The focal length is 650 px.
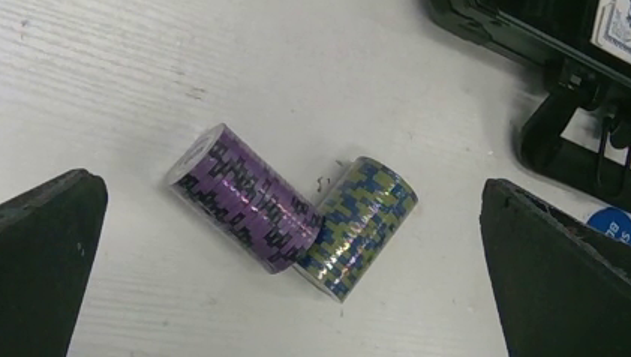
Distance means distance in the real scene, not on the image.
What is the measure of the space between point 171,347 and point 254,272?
0.06 metres

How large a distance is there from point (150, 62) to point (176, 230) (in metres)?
0.09

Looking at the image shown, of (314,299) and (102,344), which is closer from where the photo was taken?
(102,344)

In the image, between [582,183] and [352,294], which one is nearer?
[352,294]

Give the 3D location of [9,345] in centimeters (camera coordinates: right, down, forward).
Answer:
(-5.0, 2.7, 10.8)

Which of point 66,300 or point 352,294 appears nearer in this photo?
point 66,300

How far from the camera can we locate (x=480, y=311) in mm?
402

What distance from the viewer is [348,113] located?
1.184 ft

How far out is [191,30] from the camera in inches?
12.78

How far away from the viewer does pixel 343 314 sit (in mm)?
367

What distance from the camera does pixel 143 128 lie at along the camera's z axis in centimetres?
31.9

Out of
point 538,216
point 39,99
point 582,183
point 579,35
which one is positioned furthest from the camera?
point 582,183

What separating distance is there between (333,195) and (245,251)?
0.06 m

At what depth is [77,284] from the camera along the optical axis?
0.454 ft

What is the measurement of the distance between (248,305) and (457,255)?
0.13 meters

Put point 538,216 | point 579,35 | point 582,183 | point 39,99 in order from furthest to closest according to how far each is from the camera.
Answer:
1. point 582,183
2. point 579,35
3. point 39,99
4. point 538,216

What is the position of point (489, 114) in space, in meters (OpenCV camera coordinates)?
(0.107, -0.039, 0.397)

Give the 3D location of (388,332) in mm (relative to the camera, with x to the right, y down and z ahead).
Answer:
(42, 86, 379)

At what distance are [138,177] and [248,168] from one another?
5.9cm

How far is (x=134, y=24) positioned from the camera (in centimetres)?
31.4

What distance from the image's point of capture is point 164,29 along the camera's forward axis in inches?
12.57

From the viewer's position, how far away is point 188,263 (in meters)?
0.33
